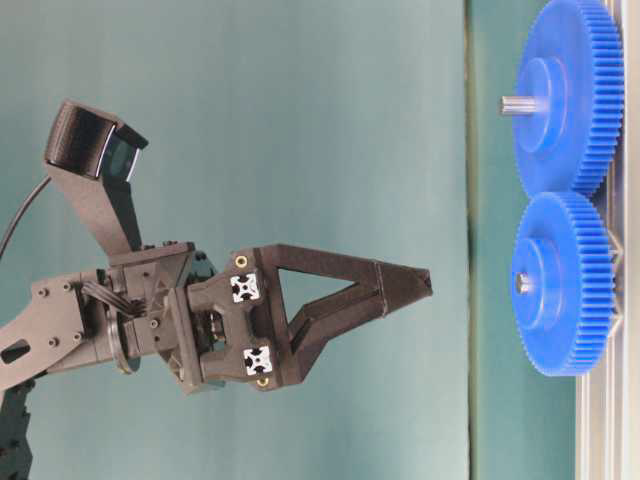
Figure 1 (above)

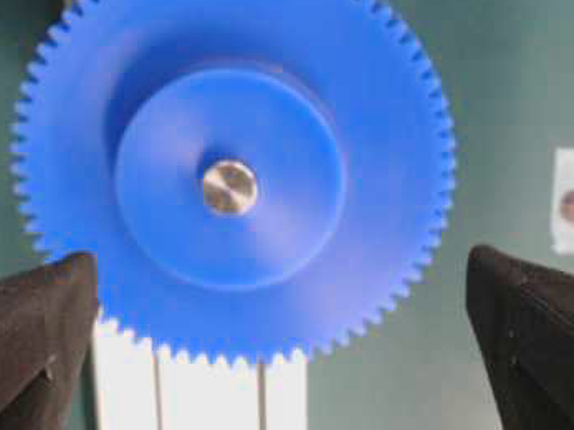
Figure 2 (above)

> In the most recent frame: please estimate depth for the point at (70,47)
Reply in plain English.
Depth: 232 millimetres.
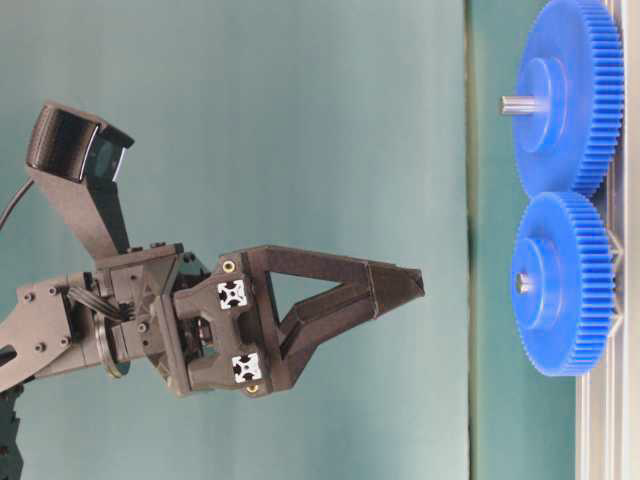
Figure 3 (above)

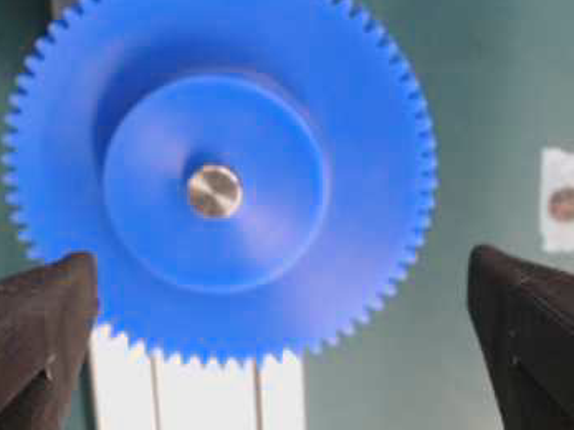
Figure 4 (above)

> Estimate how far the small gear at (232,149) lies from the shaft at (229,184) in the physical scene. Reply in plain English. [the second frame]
Best guess: 8 millimetres.
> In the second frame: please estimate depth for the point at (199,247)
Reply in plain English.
Estimated at 237 millimetres.
